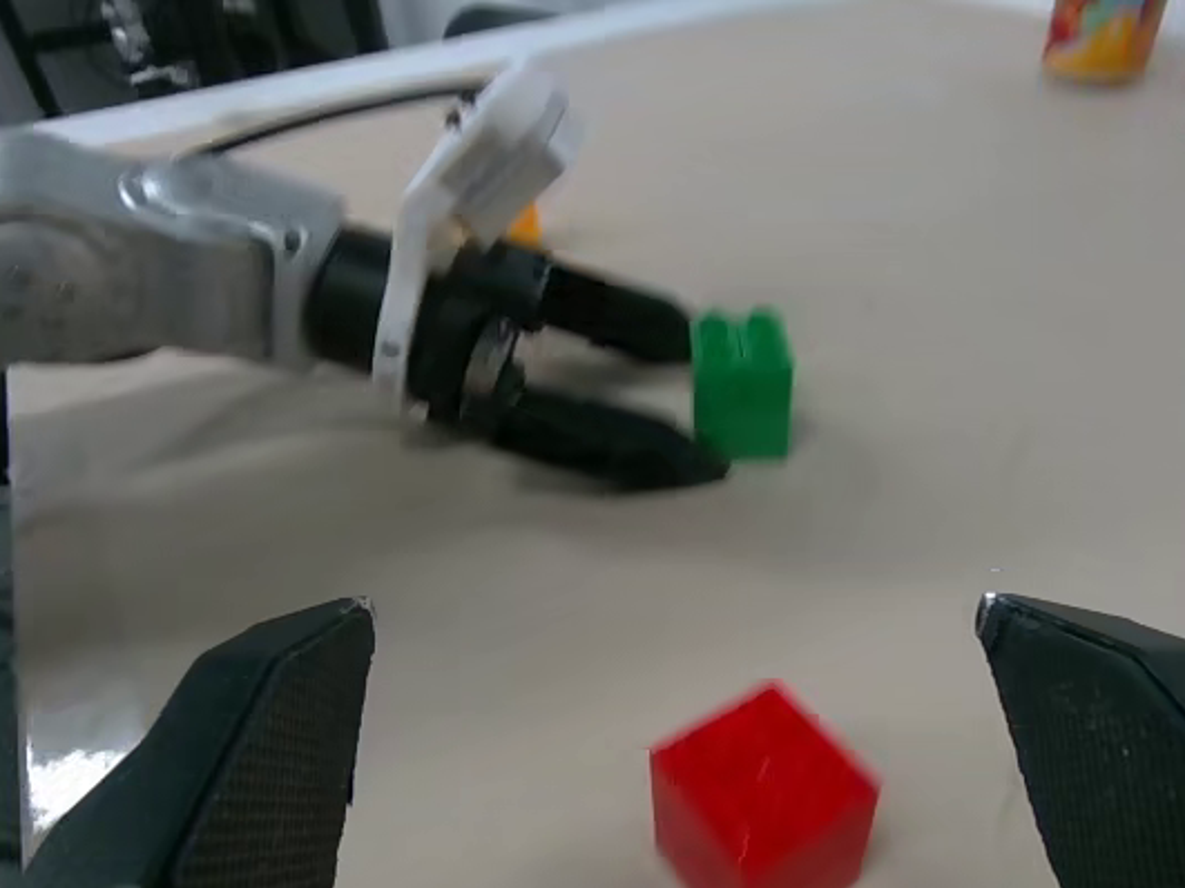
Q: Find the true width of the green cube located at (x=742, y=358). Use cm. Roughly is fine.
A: 3 centimeters.
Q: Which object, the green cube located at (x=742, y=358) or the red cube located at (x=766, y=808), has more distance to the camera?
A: The green cube.
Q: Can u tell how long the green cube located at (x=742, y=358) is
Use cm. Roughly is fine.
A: 4 centimeters.
